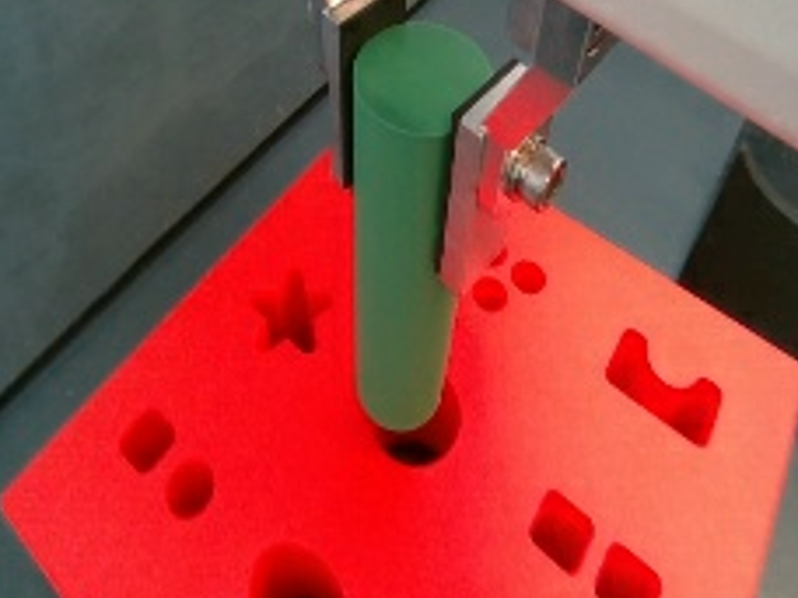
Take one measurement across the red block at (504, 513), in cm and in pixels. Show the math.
Actual span ≈ 25.7 cm
Opposite edges: (71, 420), (762, 569)
Span in the image = sqrt((762 - 71)^2 + (569 - 420)^2) = 707 px
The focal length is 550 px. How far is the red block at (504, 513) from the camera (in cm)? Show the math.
Depth = focal length * actual span / span in the image = 550 * 25.7 / 707 = 20.0 cm
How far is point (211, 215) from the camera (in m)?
0.337
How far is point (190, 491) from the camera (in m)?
0.213
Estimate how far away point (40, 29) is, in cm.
28.7
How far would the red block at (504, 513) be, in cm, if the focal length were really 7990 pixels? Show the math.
Depth = focal length * actual span / span in the image = 7990 * 25.7 / 707 = 290.4 cm
